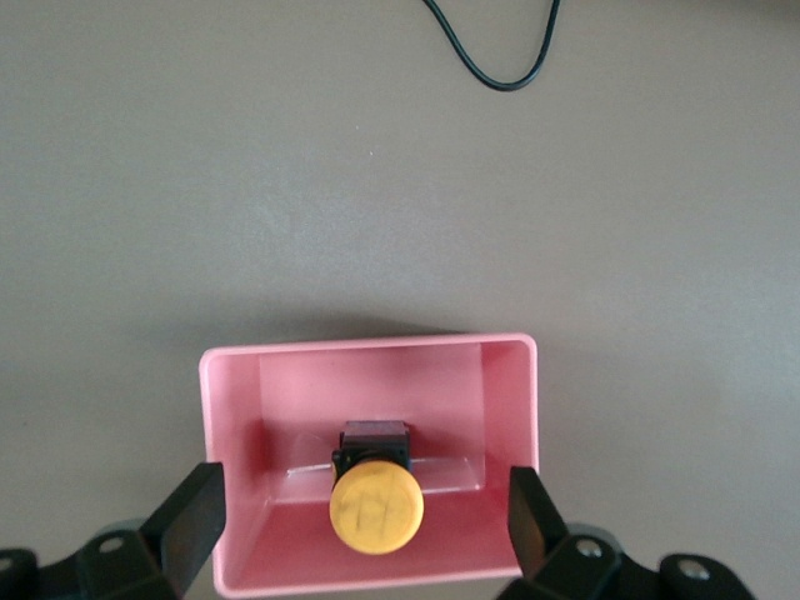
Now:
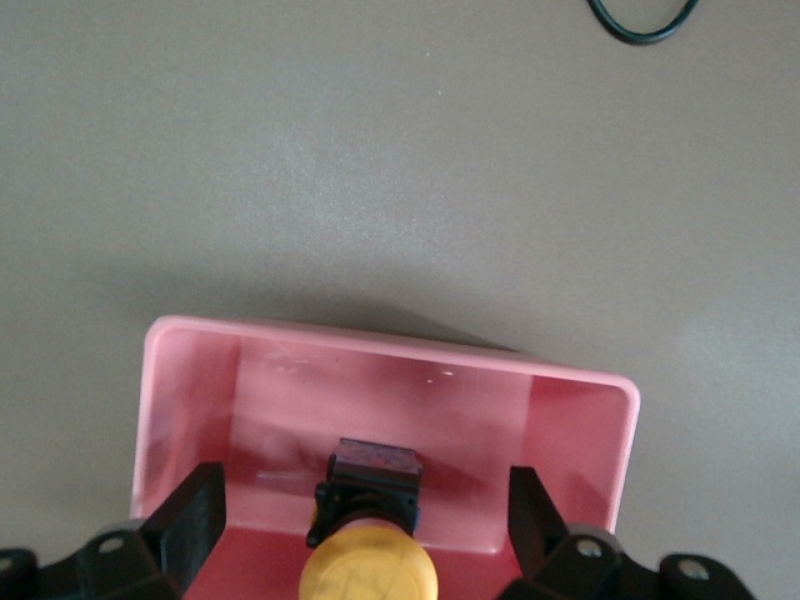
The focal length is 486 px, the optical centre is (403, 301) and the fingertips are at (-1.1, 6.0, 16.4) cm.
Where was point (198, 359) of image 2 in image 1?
[233, 376]
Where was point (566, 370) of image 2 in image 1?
[490, 335]
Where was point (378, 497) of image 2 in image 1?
[377, 451]
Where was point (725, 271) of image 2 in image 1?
[611, 245]
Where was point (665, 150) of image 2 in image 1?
[547, 163]
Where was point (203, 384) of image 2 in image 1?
[239, 394]
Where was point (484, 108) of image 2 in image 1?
[406, 158]
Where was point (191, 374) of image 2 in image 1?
[231, 387]
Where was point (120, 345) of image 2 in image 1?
[171, 383]
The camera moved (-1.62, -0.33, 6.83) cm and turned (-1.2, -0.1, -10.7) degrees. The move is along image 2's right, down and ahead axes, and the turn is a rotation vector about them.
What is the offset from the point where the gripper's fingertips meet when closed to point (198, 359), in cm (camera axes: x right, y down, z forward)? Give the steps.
Same point in image 1: (233, 376)
Lens distortion: small
With the camera's turn undone = (233, 376) rotated by (1.2, 0.1, 10.7) degrees = (224, 333)
Shift in x = 224 - 198 = 26 px
Pixels from centre = 224 - 403 = -179 px
Depth = (focal length · move right - pixels from centre · move ahead) / shift = (486 · (-1.62) - (-179) · 6.83) / 26 = (-787.32 - (-1222.57)) / 26 = 435.25 / 26 = 16.7 cm
Right of the camera = (x - centre x) · depth / focal length = (198 - 403) · 16.7 / 486 = -7.0 cm
Down from the camera = (y - centre y) · depth / focal length = (359 - 301) · 16.7 / 486 = 2.0 cm
Offset = (right, down, depth) - fingertips = (-7.0, 2.0, 16.7) - (-1.1, 6.0, 16.4) = (-5.9, -4.0, 0.3) cm
Would closing now pinch that exact spot? no
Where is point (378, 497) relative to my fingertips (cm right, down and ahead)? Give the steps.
Same point in image 1: (377, 451)
Lens distortion: small
With the camera's turn undone = (377, 451) rotated by (1.2, 0.1, 10.7) degrees = (352, 433)
Shift in y = 433 - 497 = -64 px
Pixels from centre = 433 - 301 = 132 px
Depth = (focal length · move down - pixels from centre · move ahead) / shift = (486 · (-0.33) - 132 · 6.83) / (-64) = (-160.38 - 901.56) / (-64) = -1061.94 / (-64) = 16.6 cm
Right of the camera = (x - centre x) · depth / focal length = (378 - 403) · 16.6 / 486 = -0.9 cm
Down from the camera = (y - centre y) · depth / focal length = (497 - 301) · 16.6 / 486 = 6.7 cm
Offset = (right, down, depth) - fingertips = (-0.9, 6.7, 16.6) - (-1.1, 6.0, 16.4) = (0.2, 0.7, 0.2) cm
Would closing now pinch that exact spot? yes
